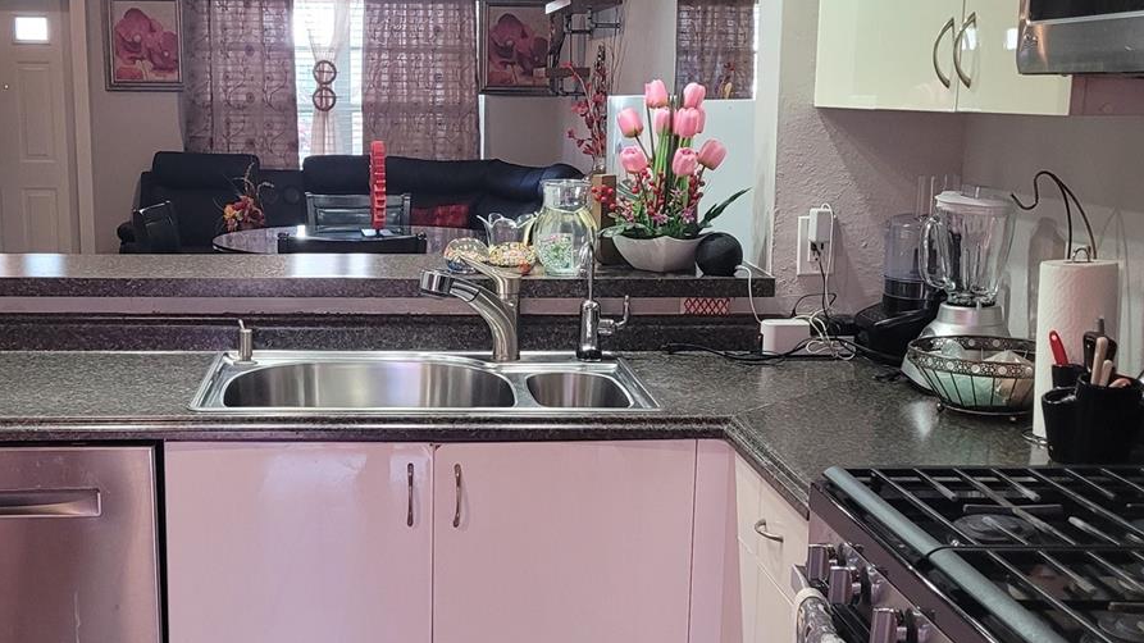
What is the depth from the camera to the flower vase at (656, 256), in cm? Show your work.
Edges: (611, 240), (701, 243)
Actual size parallel to the image plane: about 19.9 cm
Apparent size = sqrt((701 - 611)^2 + (243 - 240)^2) = 90 px
Focal length: about 1480 px
Depth = focal length * actual size / apparent size = 1480 * 19.9 / 90 = 327.2 cm
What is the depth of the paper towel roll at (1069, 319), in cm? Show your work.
Edges: (1048, 260), (1043, 437)
Actual size parallel to the image plane: about 28.6 cm
Apparent size = sqrt((1048 - 1043)^2 + (437 - 260)^2) = 177 px
Depth = focal length * actual size / apparent size = 1480 * 28.6 / 177 = 239.1 cm
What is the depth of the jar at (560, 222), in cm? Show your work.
Edges: (565, 178), (565, 279)
Actual size parallel to the image plane: about 22.1 cm
Apparent size = 279 - 178 = 101 px
Depth = focal length * actual size / apparent size = 1480 * 22.1 / 101 = 323.8 cm
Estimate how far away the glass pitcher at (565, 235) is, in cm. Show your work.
Edges: (568, 178), (563, 279)
Actual size parallel to the image plane: about 22.0 cm
Apparent size = sqrt((568 - 563)^2 + (279 - 178)^2) = 101 px
Depth = focal length * actual size / apparent size = 1480 * 22.0 / 101 = 322.4 cm
